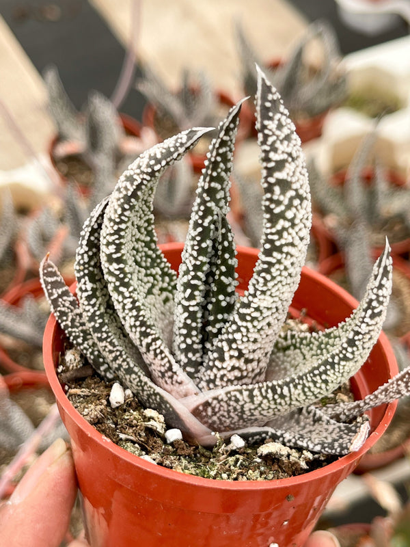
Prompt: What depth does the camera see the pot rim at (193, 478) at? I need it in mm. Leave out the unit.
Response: 246

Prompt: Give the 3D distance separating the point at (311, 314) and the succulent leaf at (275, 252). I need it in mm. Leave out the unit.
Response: 56

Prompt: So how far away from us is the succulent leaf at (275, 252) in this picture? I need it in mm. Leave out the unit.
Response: 240

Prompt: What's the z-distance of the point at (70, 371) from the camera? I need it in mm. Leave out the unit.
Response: 268

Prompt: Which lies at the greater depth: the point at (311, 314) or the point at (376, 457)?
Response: point at (376, 457)

